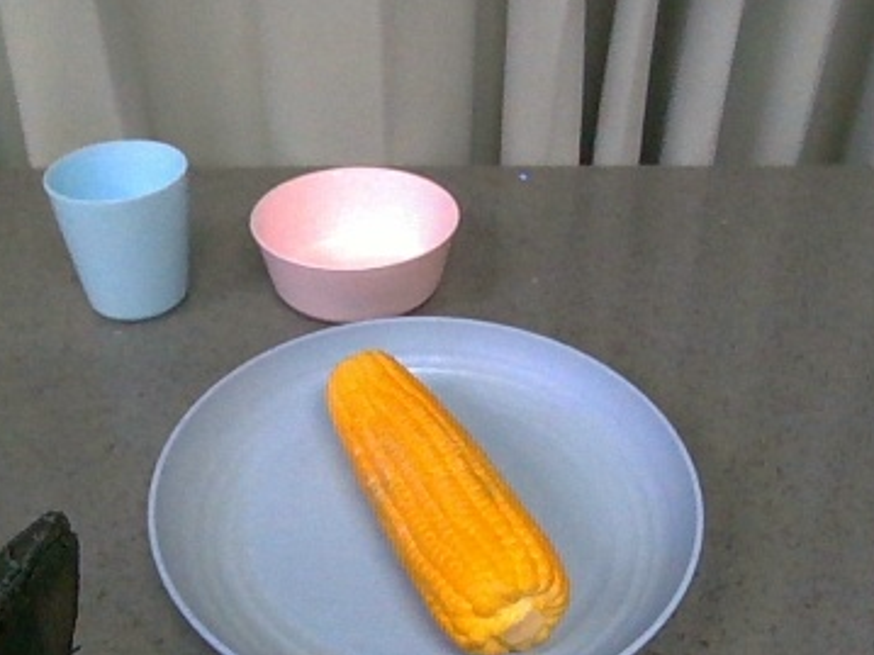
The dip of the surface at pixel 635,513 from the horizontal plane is 27 deg.
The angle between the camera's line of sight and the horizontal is 34 deg.
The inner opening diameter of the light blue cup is 7.1 cm.
